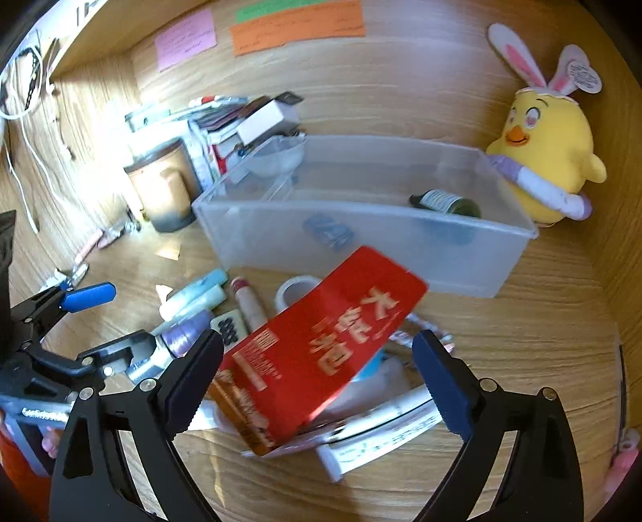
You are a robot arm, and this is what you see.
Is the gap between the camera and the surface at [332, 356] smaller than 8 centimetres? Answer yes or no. no
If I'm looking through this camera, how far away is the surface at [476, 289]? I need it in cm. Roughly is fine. Maybe 17 centimetres.
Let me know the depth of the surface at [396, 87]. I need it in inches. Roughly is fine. The depth is 11 inches.
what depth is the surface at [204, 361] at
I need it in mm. It's 87 millimetres away.
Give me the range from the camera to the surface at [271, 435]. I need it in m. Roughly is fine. Maybe 0.09 metres.
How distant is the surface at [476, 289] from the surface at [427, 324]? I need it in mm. Best guess: 54 millimetres.
